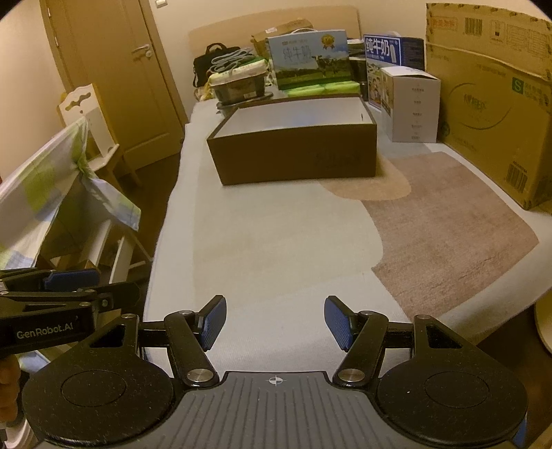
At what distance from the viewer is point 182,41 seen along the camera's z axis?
1419 mm

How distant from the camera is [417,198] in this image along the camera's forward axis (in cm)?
43.1

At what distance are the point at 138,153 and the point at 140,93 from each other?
0.540m

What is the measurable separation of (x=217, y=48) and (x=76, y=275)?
6.324 ft

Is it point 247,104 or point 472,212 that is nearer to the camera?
point 472,212

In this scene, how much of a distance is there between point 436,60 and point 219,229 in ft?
2.218

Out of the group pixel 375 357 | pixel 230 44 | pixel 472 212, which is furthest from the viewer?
pixel 230 44

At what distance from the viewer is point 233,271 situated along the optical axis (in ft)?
1.285

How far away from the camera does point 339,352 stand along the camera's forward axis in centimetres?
27.5

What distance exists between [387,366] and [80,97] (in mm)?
2068

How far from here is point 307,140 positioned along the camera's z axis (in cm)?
46.4

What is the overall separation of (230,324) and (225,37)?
1944 mm

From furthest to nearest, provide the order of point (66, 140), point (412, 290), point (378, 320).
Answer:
1. point (66, 140)
2. point (412, 290)
3. point (378, 320)

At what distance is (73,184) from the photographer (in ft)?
2.157

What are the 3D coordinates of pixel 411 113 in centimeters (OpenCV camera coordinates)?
(33.9, -31.5, 52.7)

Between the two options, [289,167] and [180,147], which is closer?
[289,167]

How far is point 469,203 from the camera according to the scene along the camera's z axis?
1.288 feet

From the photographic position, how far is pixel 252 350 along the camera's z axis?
297 mm

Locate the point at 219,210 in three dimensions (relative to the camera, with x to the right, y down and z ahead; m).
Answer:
(-0.114, -0.057, 0.513)

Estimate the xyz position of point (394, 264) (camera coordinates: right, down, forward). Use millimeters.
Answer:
(171, 37, 343)

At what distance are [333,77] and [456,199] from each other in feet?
2.067

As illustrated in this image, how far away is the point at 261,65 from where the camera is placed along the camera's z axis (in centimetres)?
118.7
